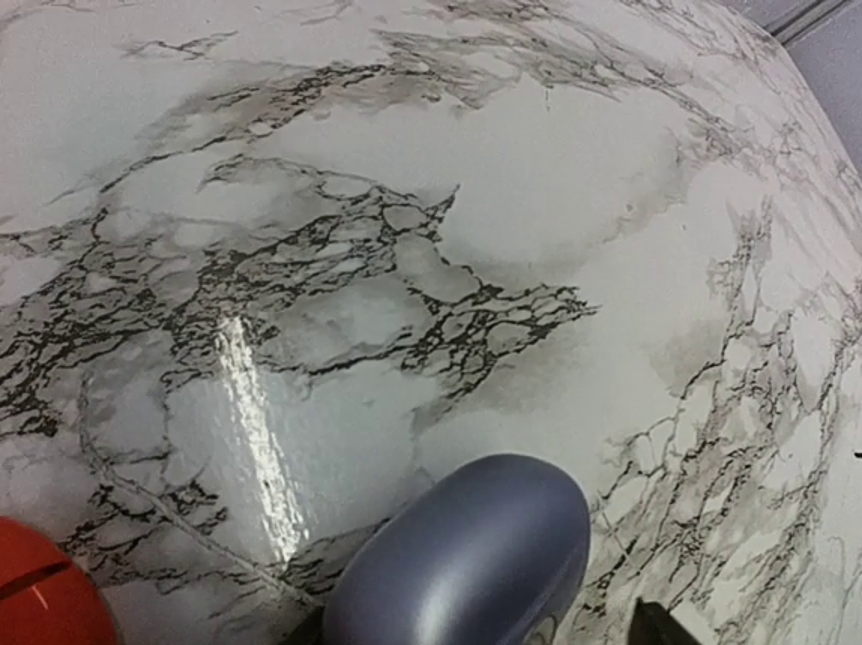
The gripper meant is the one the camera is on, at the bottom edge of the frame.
**I need to know whether the purple-blue charging case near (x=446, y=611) is less than 0.91 cm from the hand's fingertips. Reply YES or NO.**
NO

